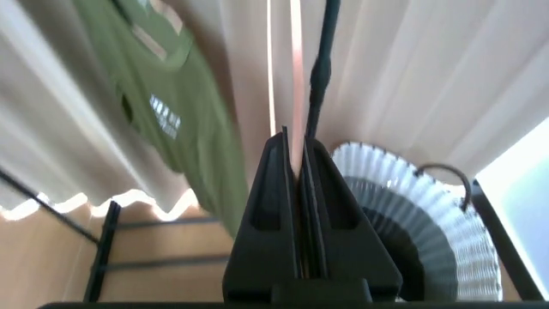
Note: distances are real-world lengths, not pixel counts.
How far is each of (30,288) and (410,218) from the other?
1.379m

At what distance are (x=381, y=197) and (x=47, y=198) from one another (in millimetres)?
1304

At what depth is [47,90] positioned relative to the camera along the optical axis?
2.410ft

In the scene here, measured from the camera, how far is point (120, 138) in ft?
2.485

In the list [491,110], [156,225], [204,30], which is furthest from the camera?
[156,225]

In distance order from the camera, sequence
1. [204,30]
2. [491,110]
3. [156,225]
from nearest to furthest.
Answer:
[204,30], [491,110], [156,225]

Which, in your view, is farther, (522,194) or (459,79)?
(522,194)

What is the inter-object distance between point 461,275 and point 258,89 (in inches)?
29.15

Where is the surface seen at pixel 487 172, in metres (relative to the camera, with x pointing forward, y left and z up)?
(1.171, -0.912, -0.061)

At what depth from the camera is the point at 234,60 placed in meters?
0.649

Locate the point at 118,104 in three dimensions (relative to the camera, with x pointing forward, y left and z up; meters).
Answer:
(0.682, 0.380, 0.131)

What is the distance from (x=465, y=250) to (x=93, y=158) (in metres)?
1.228

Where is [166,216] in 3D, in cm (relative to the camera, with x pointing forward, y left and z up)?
(116.2, 44.2, -24.7)

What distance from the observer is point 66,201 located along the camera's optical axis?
1167 mm

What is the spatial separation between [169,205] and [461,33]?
3.636ft

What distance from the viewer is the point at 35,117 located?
30.33 inches

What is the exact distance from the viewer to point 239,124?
0.831 m

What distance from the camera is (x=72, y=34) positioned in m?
0.540

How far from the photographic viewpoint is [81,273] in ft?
3.422

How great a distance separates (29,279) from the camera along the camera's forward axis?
1.027 metres

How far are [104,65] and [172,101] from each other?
0.266 meters

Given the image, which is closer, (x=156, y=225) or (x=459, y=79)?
(x=459, y=79)
